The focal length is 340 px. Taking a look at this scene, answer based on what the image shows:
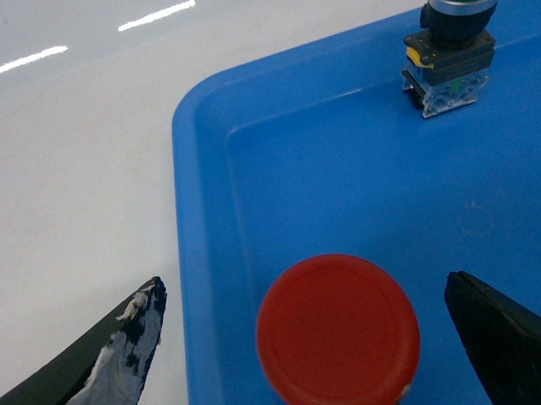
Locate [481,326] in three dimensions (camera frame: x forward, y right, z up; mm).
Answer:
(86, 51, -29)

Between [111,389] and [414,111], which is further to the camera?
[414,111]

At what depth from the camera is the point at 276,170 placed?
200 mm

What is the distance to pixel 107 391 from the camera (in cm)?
7.1

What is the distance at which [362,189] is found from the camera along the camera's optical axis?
183 mm

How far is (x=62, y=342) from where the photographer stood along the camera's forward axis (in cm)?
17.6

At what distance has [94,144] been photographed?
0.249 metres

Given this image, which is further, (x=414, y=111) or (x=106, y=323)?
(x=414, y=111)

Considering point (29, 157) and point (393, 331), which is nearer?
point (393, 331)

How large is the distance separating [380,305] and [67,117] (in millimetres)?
290

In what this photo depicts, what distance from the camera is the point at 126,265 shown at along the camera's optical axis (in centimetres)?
19.1

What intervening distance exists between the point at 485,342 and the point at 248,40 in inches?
10.64

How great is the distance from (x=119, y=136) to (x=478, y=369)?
25.0cm

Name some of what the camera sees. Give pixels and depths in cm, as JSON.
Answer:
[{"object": "red button", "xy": [338, 332], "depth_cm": 7.9}]

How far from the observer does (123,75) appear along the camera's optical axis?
289mm

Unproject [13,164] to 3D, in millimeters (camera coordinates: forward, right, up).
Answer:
(256, -198, 36)

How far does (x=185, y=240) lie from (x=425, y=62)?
14.4cm

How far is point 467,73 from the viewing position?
175mm
